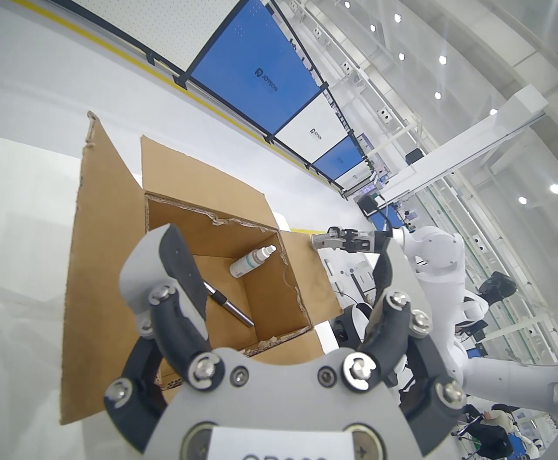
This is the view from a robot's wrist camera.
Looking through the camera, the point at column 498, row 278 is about 147 cm away.
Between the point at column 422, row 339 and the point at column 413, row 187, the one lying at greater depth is the point at column 413, row 187.
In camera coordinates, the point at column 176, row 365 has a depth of 6 cm.
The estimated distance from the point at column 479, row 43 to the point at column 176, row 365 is 661 cm.
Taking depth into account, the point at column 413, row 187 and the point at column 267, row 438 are 570 cm apart.
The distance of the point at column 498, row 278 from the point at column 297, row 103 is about 288 cm.
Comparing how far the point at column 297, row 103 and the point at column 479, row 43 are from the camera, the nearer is the point at column 297, row 103.
